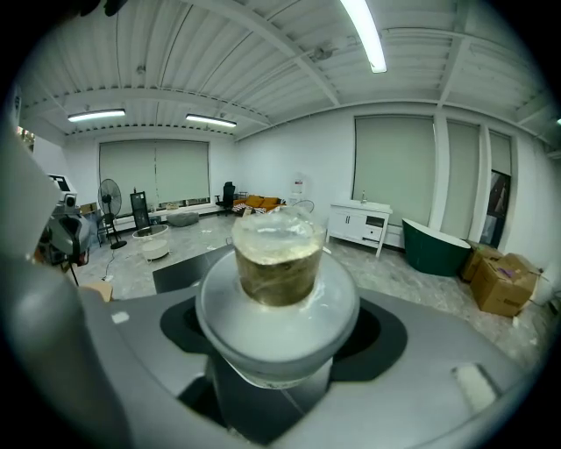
1. Can you see whether the spot at (219,108) or the spot at (184,225) is farther from the camera? Answer in a sentence.
The spot at (184,225) is further.
2. What's the distance to the spot at (251,181) from the camera position? Measure in feet. Tell me briefly.
About 14.4 ft.
3. Which one is farther, camera-wise: the spot at (221,144) or the spot at (178,239)? Answer in a sentence.
The spot at (221,144) lies farther out.
4. depth from camera for the spot at (206,171)
Measure in feet. Tell me briefly.
13.9 ft or so.
5. Range to the spot at (346,237)? Measure in feet. Tell me briefly.
About 7.3 ft from the camera.
6. distance the spot at (206,171) and the spot at (219,108)
Measure in feet. Answer in a sentence.
My estimate is 8.5 ft.
7. Using depth, how far is the spot at (346,237) from the spot at (221,144)? Measure in feet. Answer in a sentence.
My estimate is 16.3 ft.
